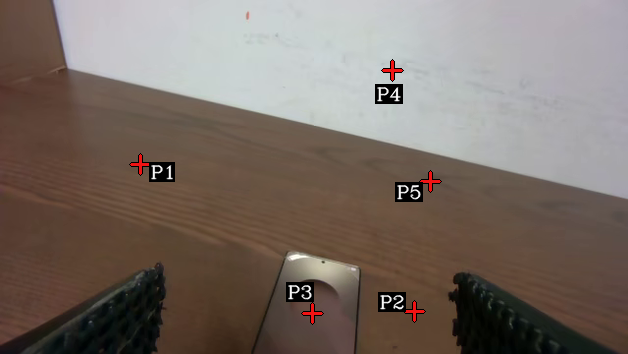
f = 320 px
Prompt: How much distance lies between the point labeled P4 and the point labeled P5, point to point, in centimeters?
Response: 20 centimeters

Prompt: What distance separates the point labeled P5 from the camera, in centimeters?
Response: 52 centimeters

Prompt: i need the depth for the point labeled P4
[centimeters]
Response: 55 centimeters

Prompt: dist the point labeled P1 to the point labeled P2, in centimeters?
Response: 36 centimeters

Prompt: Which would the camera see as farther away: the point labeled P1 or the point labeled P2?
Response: the point labeled P1

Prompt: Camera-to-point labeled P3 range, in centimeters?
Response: 28 centimeters

